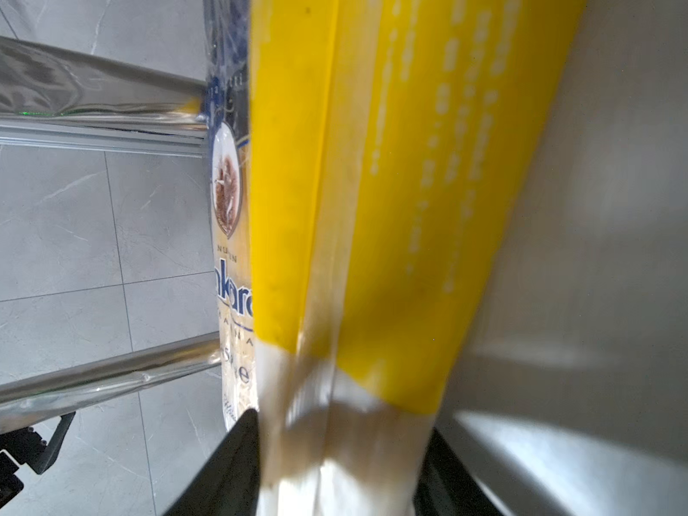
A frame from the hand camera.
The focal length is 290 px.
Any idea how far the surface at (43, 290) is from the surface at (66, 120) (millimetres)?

606

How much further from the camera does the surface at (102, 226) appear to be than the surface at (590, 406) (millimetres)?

531

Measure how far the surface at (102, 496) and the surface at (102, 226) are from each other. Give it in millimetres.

556

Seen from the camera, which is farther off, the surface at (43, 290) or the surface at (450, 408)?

surface at (43, 290)

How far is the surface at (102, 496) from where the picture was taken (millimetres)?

620

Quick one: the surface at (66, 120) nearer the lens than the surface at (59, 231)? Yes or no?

yes

